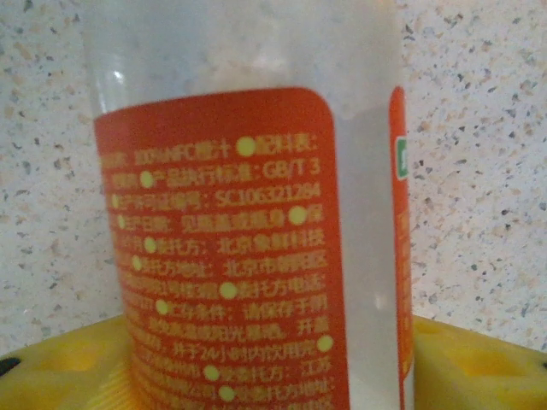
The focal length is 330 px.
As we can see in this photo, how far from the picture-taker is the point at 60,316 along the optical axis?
9.9 centimetres

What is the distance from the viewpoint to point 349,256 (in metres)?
0.058

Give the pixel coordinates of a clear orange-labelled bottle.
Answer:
(232, 257)

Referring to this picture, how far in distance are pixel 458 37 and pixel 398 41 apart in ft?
0.065

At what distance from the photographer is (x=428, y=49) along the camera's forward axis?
0.326 feet

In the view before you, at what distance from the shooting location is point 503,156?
0.108 meters

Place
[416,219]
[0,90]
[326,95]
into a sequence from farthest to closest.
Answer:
1. [416,219]
2. [0,90]
3. [326,95]

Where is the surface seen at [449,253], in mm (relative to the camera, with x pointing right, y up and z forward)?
(60, -16, 112)

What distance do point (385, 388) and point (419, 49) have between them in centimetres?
9.2

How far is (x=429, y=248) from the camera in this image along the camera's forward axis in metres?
0.110

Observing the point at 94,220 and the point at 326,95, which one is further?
the point at 94,220

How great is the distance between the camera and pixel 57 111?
90 mm

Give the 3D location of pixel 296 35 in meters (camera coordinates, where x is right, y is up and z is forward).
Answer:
(0.004, 0.028, 0.054)

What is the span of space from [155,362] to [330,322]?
1.32 inches

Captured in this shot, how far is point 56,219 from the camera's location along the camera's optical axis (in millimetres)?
94

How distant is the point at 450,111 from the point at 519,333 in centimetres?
8.6

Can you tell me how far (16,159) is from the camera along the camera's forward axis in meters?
0.090

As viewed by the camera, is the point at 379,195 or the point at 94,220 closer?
the point at 379,195
